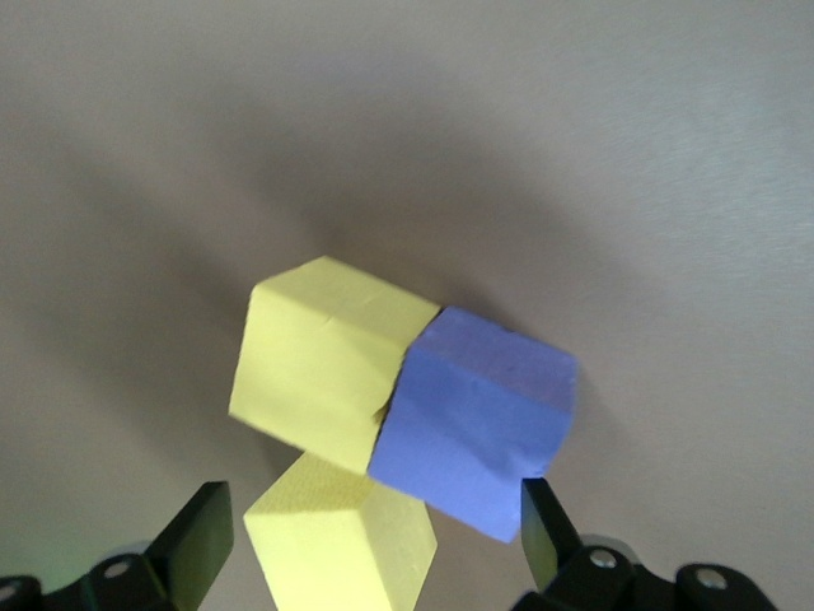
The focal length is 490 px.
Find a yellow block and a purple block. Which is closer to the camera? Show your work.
Yellow block: at (344, 541), depth ≈ 19.8 cm
Purple block: at (481, 410), depth ≈ 16.6 cm
Comparison: 16.6 < 19.8
Closer: purple block
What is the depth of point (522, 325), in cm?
21.3
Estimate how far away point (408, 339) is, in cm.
17.8
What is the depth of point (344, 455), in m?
0.188
